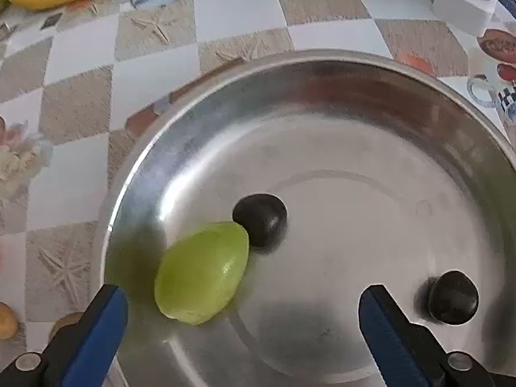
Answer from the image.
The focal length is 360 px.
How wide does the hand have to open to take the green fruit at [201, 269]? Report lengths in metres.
around 0.038 metres
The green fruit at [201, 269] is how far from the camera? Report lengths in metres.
around 0.154 metres
